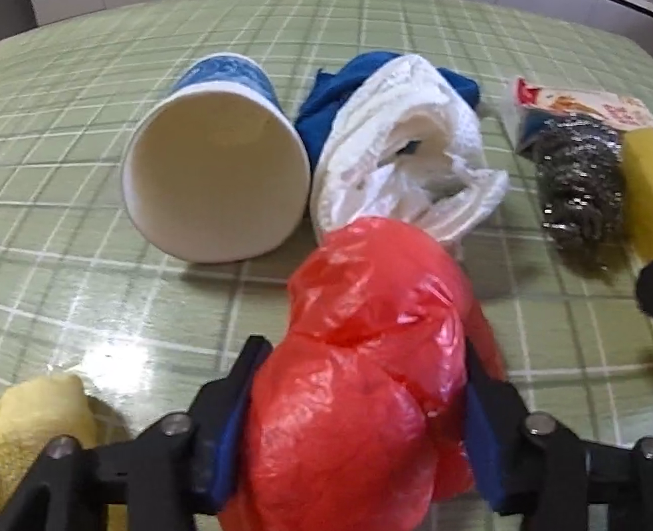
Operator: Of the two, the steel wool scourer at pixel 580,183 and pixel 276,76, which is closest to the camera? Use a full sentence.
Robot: In this photo, of the steel wool scourer at pixel 580,183 and pixel 276,76, the one closer to the camera is the steel wool scourer at pixel 580,183.
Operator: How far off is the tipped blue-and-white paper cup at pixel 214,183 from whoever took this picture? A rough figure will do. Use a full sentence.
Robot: The tipped blue-and-white paper cup at pixel 214,183 has a depth from the camera of 130 mm.
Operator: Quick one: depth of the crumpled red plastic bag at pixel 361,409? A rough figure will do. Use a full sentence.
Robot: In camera coordinates, the crumpled red plastic bag at pixel 361,409 has a depth of 81 mm.
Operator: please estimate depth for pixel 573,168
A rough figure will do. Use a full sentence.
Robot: From where the picture was taken, pixel 573,168 is about 140 mm away.
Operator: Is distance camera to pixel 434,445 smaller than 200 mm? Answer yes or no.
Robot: Yes
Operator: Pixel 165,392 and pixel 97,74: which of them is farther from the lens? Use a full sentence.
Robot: Given pixel 165,392 and pixel 97,74, the farther one from the lens is pixel 97,74.
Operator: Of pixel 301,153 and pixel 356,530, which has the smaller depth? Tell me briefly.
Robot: Depth-wise, of pixel 301,153 and pixel 356,530, the nearer is pixel 356,530.
